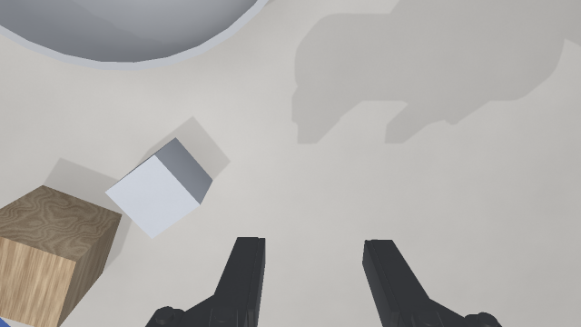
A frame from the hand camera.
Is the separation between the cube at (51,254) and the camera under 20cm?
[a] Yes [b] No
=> [a]
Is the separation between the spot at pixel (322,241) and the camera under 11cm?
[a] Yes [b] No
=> [b]
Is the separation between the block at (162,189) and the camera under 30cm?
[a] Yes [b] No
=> [a]
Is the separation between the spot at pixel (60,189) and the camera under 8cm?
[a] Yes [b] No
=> [b]
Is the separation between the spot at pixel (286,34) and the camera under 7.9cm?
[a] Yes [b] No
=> [b]
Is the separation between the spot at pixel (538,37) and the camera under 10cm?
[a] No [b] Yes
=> [a]
